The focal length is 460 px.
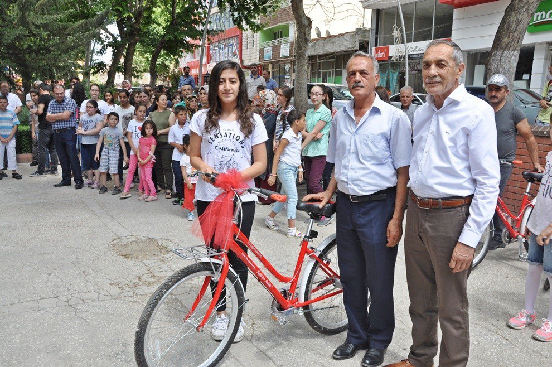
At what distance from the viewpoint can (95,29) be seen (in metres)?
17.6

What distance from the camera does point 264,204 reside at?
7719 mm

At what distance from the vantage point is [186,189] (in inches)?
266

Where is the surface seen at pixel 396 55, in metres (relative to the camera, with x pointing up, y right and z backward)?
(6.50, 6.13, -23.39)

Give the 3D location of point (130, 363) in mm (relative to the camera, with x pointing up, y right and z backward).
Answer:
(-1207, -972, -3082)

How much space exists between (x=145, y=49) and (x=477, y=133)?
80.5 ft

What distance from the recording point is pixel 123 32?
21.2 metres

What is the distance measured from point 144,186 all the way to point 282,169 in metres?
3.14

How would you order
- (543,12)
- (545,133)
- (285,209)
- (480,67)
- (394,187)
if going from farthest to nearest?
(480,67)
(543,12)
(285,209)
(545,133)
(394,187)

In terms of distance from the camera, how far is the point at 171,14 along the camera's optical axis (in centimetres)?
2084

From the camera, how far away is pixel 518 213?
6.58 metres

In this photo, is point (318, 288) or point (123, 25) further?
point (123, 25)

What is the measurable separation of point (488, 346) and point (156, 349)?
2.40 m

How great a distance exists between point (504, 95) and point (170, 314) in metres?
4.25

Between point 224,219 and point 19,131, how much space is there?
10.2m

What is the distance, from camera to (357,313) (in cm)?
324

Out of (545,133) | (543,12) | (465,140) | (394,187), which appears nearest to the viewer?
(465,140)

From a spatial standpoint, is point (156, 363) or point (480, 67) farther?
point (480, 67)

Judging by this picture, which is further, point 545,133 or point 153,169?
point 153,169

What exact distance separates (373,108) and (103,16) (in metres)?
17.4

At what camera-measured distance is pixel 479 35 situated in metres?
19.8

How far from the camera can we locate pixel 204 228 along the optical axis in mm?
2998

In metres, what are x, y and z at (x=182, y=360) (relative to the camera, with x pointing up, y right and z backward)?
(-1.17, -0.62, -3.05)
